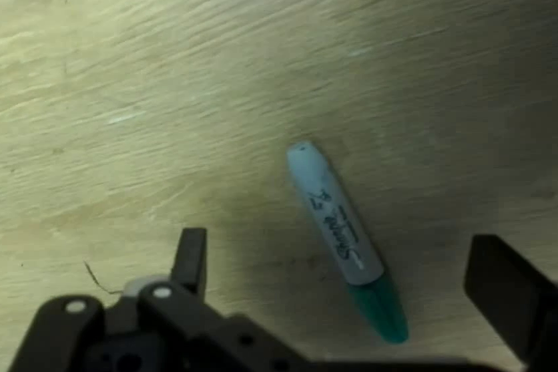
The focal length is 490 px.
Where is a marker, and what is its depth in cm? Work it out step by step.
Pixel: (366, 278)
Endpoints: (331, 252), (365, 234)
Apparent size = √((365 - 331)² + (252 - 234)²) = 38 px
Actual size ≈ 2.0 cm
Depth = focal length × actual size / apparent size = 490 × 2.0 / 38 = 25.8 cm
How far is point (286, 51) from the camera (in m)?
0.218
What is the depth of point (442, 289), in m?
0.277
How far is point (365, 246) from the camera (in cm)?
25.7
